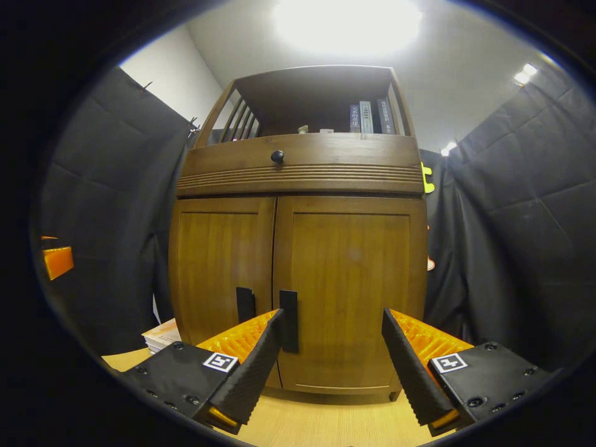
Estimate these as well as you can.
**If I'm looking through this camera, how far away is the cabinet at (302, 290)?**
33.5 centimeters or so.

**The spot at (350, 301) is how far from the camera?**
I'd say 31.2 centimeters.

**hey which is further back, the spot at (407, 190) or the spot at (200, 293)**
The spot at (200, 293) is the farther one.

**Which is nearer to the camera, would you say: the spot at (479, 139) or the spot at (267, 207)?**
Going with the spot at (267, 207).

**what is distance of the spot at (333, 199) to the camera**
That's 35.4 centimeters.

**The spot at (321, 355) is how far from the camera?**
30.6 centimeters from the camera.

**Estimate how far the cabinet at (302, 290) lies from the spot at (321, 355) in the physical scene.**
Around 15.9 centimeters.

